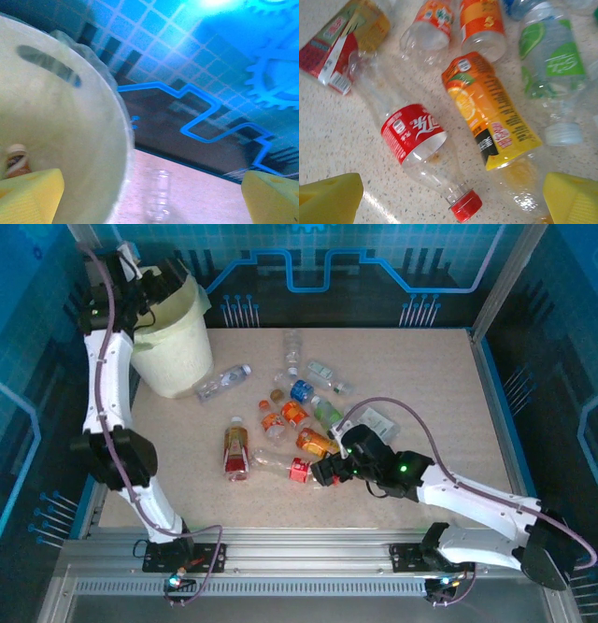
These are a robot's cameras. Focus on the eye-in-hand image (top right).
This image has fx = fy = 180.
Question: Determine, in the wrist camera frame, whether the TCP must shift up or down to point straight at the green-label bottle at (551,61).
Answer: up

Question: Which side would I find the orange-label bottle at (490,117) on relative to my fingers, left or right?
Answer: right

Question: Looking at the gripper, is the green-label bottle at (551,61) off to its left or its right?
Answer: right

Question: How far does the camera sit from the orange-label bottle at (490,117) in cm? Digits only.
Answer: 18.0

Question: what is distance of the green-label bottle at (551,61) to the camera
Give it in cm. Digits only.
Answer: 19.1

